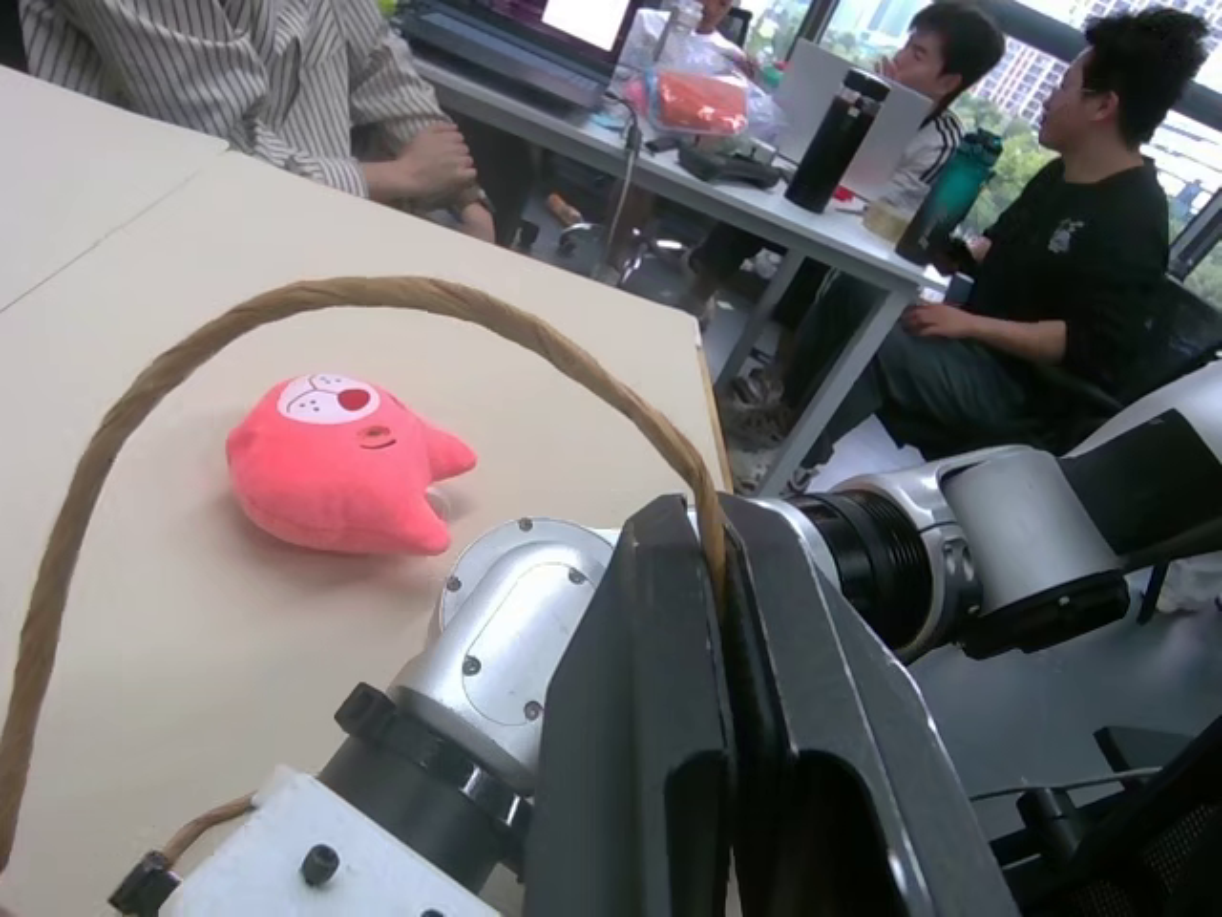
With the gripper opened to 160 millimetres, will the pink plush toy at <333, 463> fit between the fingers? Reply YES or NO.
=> YES.
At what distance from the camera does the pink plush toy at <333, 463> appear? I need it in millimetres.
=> 317 millimetres.
